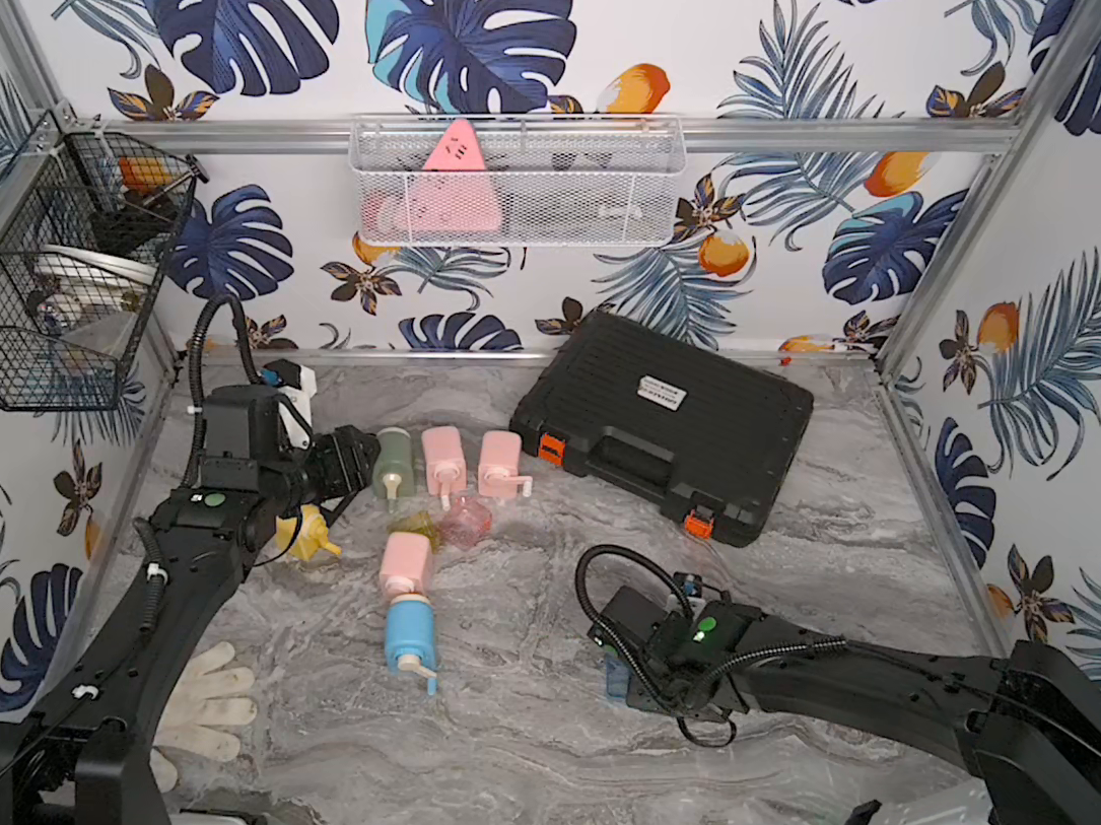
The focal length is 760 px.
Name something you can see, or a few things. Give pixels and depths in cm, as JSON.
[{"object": "black plastic tool case", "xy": [735, 438], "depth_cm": 104.9}]
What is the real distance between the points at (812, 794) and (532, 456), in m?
0.54
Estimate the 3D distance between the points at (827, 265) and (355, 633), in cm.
87.3
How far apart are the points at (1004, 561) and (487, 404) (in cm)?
73.8
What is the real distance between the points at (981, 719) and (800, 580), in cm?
54.8
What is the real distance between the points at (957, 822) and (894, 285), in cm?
87.9
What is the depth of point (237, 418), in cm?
63.2
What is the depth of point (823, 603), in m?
0.97
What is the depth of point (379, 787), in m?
0.83
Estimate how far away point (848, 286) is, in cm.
118.1
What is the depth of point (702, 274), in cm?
115.7
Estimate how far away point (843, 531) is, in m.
1.04
